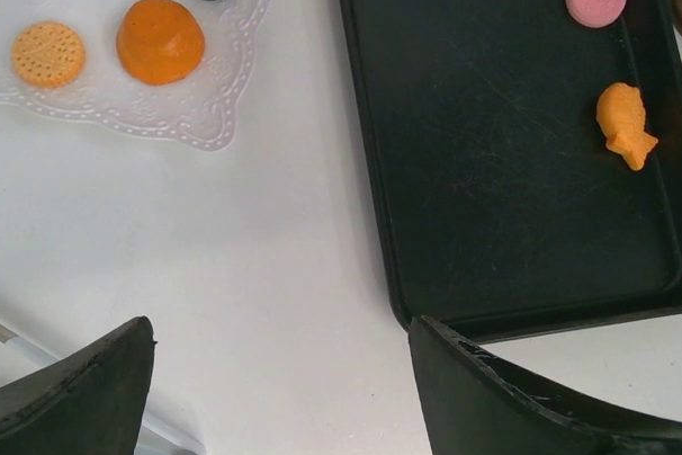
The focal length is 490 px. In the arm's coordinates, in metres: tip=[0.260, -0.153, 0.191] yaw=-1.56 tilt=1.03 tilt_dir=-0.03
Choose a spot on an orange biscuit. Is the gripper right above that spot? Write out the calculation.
Orange biscuit: at (47, 54)
Spot straight below the gripper: (267, 336)
Gap right in the image ≈ -0.152 m
Gap up in the image ≈ 0.193 m
Image right, in the arm's axes = (cos(yaw), sin(yaw)) = (cos(-1.56), sin(-1.56)) = (0.011, -1.000)
Image up, in the arm's axes = (-sin(yaw), cos(yaw)) = (1.000, 0.011)
Move = gap right × image right + gap up × image up = -0.152 × (0.011, -1.000) + 0.193 × (1.000, 0.011) = (0.191, 0.154) m
Target = tip + move = (0.260, -0.153) + (0.191, 0.154) = (0.451, 0.001) m
Distance to move = √(0.191² + 0.154²) = 0.245 m
Lined up (within 0.02 m)? 0.245 ≥ 0.02, so no
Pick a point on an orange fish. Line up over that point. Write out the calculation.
Orange fish: at (620, 110)
Spot straight below the gripper: (267, 336)
Gap right in the image ≈ 0.256 m
Gap up in the image ≈ 0.159 m
Image right, in the arm's axes = (cos(yaw), sin(yaw)) = (cos(-1.56), sin(-1.56)) = (0.011, -1.000)
Image up, in the arm's axes = (-sin(yaw), cos(yaw)) = (1.000, 0.011)
Move = gap right × image right + gap up × image up = 0.256 × (0.011, -1.000) + 0.159 × (1.000, 0.011) = (0.162, -0.254) m
Target = tip + move = (0.260, -0.153) + (0.162, -0.254) = (0.422, -0.407) m
Distance to move = √(0.162² + (-0.254)²) = 0.301 m
Lined up before moving (within 0.02 m)? 0.301 ≥ 0.02, so no
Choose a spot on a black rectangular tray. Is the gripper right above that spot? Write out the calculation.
Black rectangular tray: at (541, 240)
Spot straight below the gripper: (267, 336)
Gap right in the image ≈ 0.201 m
Gap up in the image ≈ 0.068 m
Image right, in the arm's axes = (cos(yaw), sin(yaw)) = (cos(-1.56), sin(-1.56)) = (0.011, -1.000)
Image up, in the arm's axes = (-sin(yaw), cos(yaw)) = (1.000, 0.011)
Move = gap right × image right + gap up × image up = 0.201 × (0.011, -1.000) + 0.068 × (1.000, 0.011) = (0.070, -0.200) m
Target = tip + move = (0.260, -0.153) + (0.070, -0.200) = (0.330, -0.353) m
Distance to move = √(0.070² + (-0.200)²) = 0.212 m
Lined up (within 0.02 m)? 0.212 ≥ 0.02, so no
